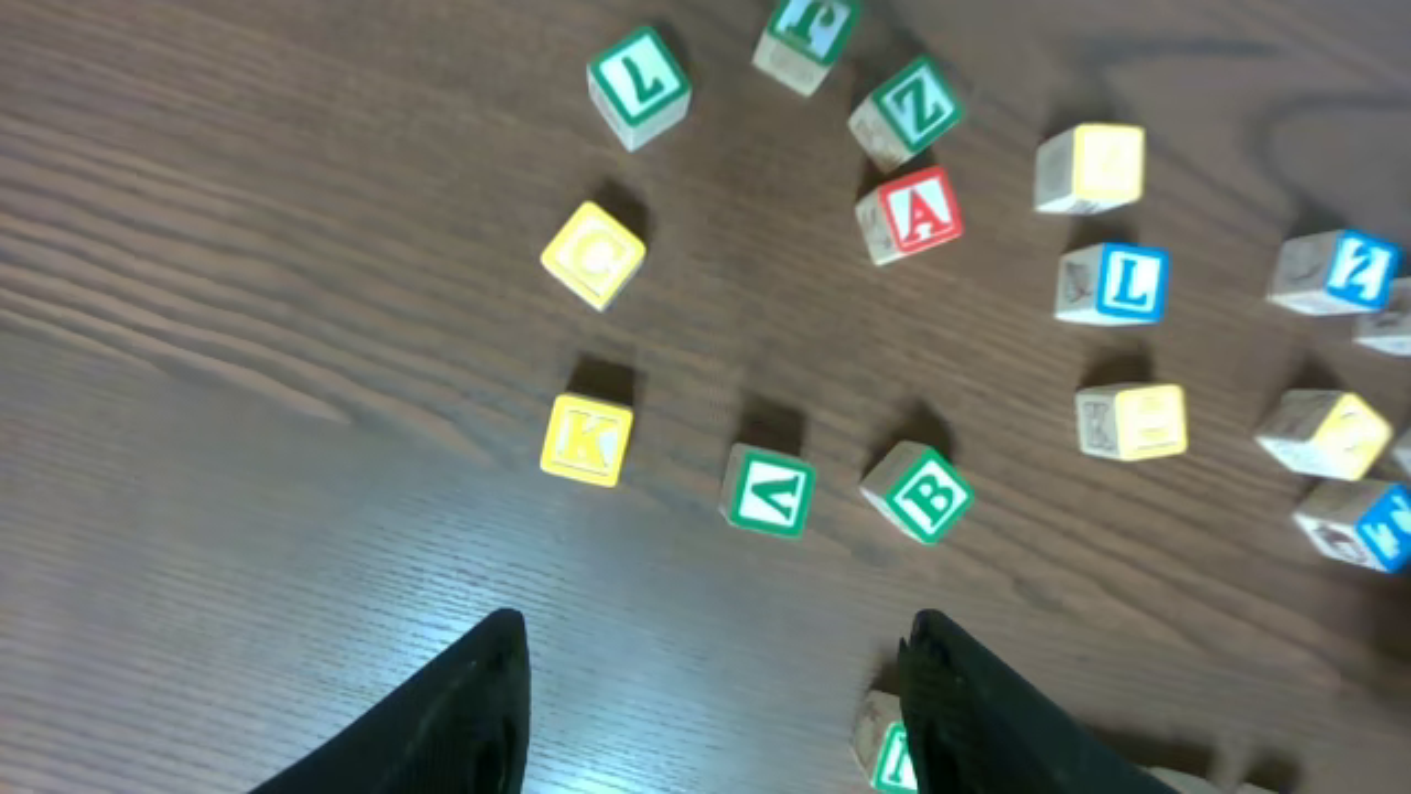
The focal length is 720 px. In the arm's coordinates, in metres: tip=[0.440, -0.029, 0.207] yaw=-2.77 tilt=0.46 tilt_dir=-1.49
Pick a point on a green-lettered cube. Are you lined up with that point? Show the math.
Green-lettered cube: pixel (887, 748)
Where the gripper would land: (638, 466)
Gap right in the picture ≈ 0.103 m
Gap up in the picture ≈ -0.114 m
Picture right, in the arm's axes = (cos(yaw), sin(yaw)) = (cos(-2.77), sin(-2.77)) = (-0.932, -0.363)
Picture up, in the arm's axes = (-sin(yaw), cos(yaw)) = (0.363, -0.932)
Move = gap right * picture right + gap up * picture up = 0.103 * (-0.932, -0.363) + (-0.114) * (0.363, -0.932) = (-0.137, 0.069) m
Goal = tip + move = (0.440, -0.029) + (-0.137, 0.069) = (0.303, 0.040) m
Length of the move = sqrt((-0.137)^2 + 0.069^2) = 0.153 m
Lined up (within 0.02 m)? 0.153 >= 0.02, so no
